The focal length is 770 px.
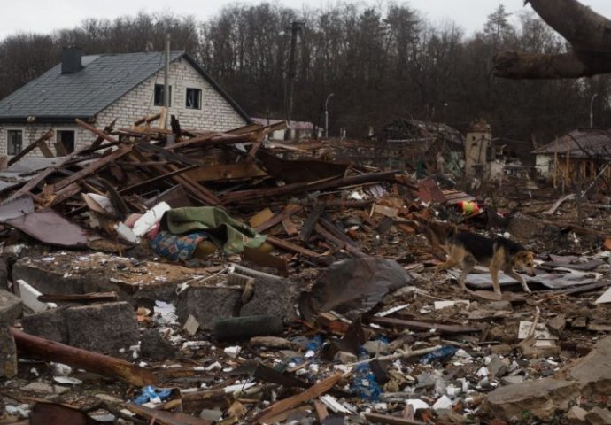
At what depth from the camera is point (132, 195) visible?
1243 cm

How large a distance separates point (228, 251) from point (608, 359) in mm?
5937

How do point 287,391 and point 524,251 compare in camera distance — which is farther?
point 524,251

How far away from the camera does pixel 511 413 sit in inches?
202

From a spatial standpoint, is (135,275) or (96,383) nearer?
(96,383)

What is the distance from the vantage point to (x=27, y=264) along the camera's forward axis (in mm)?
9508

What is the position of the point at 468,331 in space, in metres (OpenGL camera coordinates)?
(1.60, -1.17, -7.56)

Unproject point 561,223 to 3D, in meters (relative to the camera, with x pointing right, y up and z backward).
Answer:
(5.31, -0.23, -15.97)

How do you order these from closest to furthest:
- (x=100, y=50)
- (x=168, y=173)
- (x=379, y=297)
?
(x=379, y=297)
(x=168, y=173)
(x=100, y=50)

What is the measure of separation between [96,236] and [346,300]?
429 cm

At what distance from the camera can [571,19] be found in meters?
2.31

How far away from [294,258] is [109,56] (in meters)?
30.8

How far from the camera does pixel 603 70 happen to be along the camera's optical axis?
8.19ft

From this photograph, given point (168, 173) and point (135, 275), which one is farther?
point (168, 173)

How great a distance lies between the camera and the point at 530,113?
2451 inches

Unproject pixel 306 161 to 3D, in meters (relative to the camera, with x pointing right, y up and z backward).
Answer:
(0.02, 0.88, -13.30)

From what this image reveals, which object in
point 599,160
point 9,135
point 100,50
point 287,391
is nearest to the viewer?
point 287,391

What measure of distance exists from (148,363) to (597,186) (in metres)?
22.4

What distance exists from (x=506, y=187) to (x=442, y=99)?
3975 centimetres

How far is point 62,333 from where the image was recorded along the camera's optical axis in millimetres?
6629

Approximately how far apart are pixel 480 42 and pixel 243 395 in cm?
7596

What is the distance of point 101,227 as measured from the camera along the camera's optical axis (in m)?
11.2

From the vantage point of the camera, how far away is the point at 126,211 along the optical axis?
1158cm
